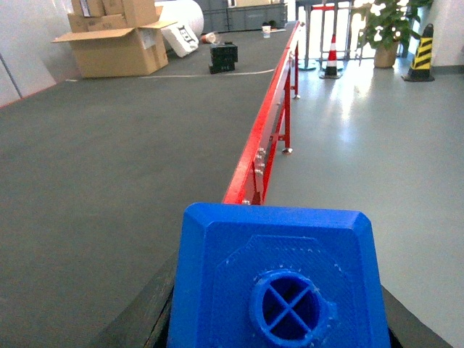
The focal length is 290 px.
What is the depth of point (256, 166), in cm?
76.9
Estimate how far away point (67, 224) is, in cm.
57.8
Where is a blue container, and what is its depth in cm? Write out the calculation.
Position in the image: (271, 277)
Endpoints: (177, 275), (378, 275)
Apparent size = 378 - 177 = 201 px
True size ~ 4.5 cm
Distance from the camera = focal length * true size / apparent size = 290 * 4.5 / 201 = 6.5 cm
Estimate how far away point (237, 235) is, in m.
0.065
